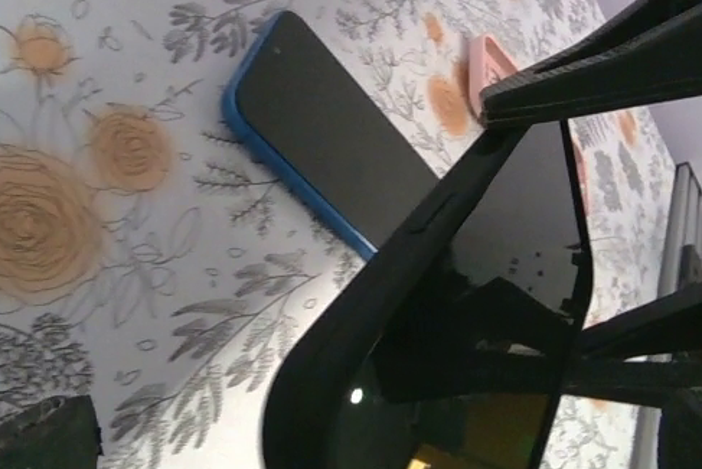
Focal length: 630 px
Prompt: If this photo were rotated 180 degrees, would the peach soft-plastic case at [490, 64] end up left of centre?
Response: yes

Prompt: If the hand sits mid-frame, which side of it, right or left, has more room to spare because of the peach soft-plastic case at [490, 64]?
Response: left

